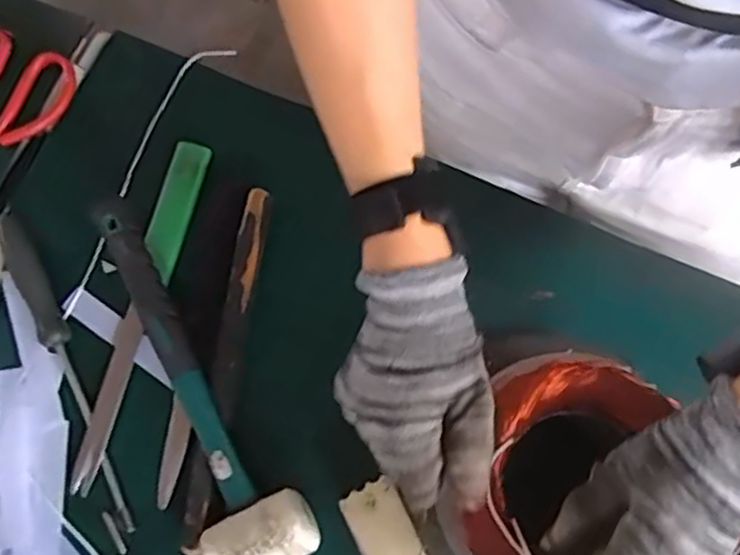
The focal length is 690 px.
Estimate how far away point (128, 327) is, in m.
0.52
